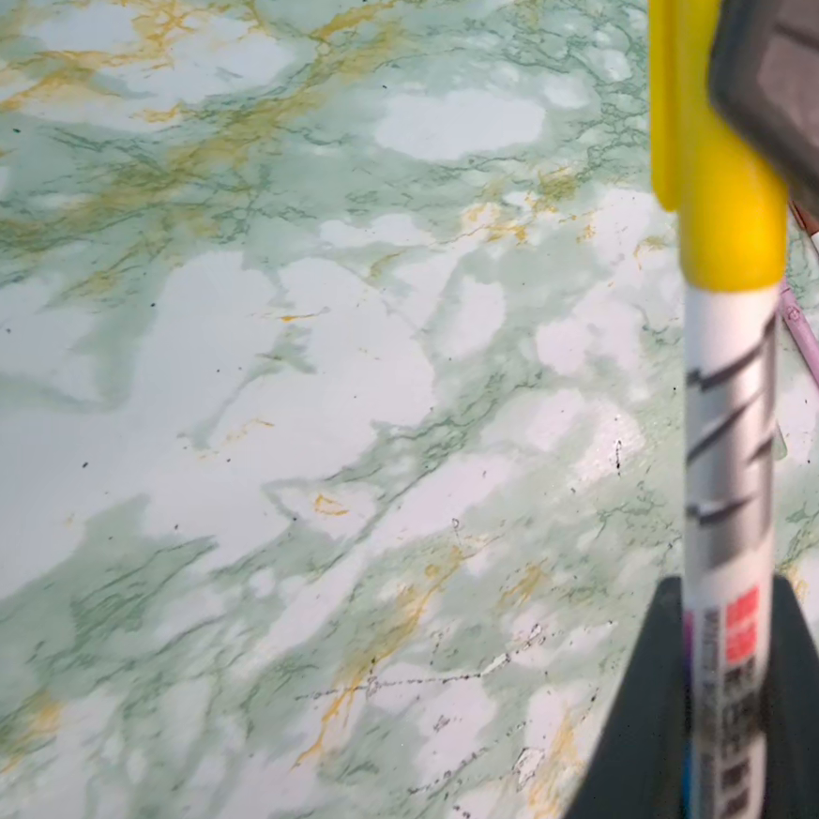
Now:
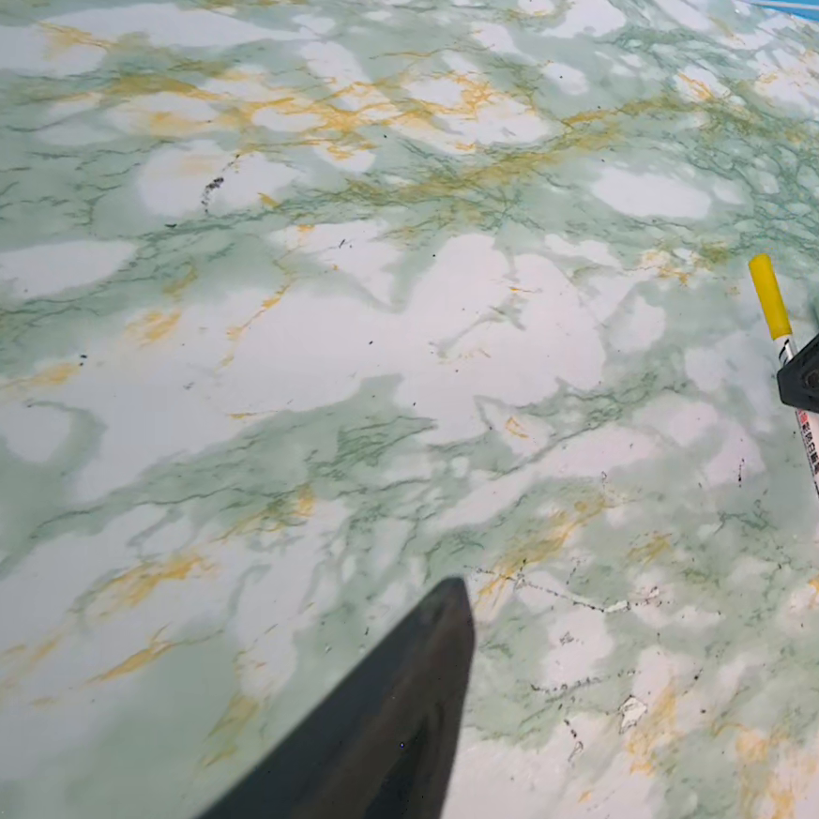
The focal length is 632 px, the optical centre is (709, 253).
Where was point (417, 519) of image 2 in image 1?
[219, 669]
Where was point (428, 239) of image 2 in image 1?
[137, 283]
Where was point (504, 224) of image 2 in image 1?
[253, 226]
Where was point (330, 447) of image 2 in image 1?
[63, 628]
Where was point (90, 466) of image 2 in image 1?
out of view
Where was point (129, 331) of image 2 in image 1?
out of view
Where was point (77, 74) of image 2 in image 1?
out of view
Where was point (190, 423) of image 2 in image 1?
out of view
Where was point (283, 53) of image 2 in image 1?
out of view
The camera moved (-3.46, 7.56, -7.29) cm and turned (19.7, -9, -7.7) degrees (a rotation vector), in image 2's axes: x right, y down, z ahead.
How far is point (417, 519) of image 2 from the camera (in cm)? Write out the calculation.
Same point in image 1: (219, 669)
Lens distortion: small, but non-square pixels can throw off triangulation
Estimated depth: about 25.3 cm
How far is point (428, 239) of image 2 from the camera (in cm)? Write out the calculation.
Same point in image 1: (137, 283)
Lens distortion: small
Corrected for the turn = (137, 283) rotated by (-19.7, 9, 7.7) degrees = (259, 427)
Disparity in y = 427 - 239 = 188 px
Pixels from centre = 427 - 253 = 174 px
Depth = (focal length * move down - pixels from centre * move ahead) / disparity = (632 * 7.56 - 174 * (-7.29)) / 188 = (4777.92 - (-1268.46)) / 188 = 6046.38 / 188 = 32.2 cm
